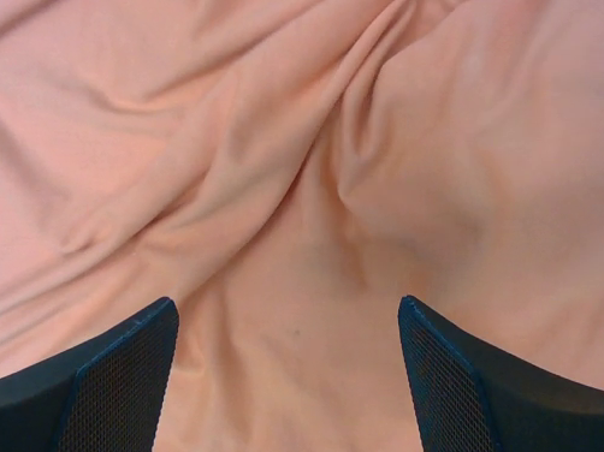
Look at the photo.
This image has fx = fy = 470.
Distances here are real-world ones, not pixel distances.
The estimated distance from pixel <602, 138> to pixel <342, 414> is 0.17 m.
Measured from the camera, the farther of pixel <54, 244> and pixel <279, 214> is pixel <54, 244>.
Pixel <170, 119> sits 0.22 m from the camera.
The direct distance between pixel <448, 375> and pixel <526, 65> works out to 0.14 m.
The distance between the lens and pixel <602, 138> is 0.18 m.
Of pixel <342, 414> and pixel <526, 65>, nearest the camera position is pixel <526, 65>.
The camera is separated from pixel <448, 375> by 0.10 m.
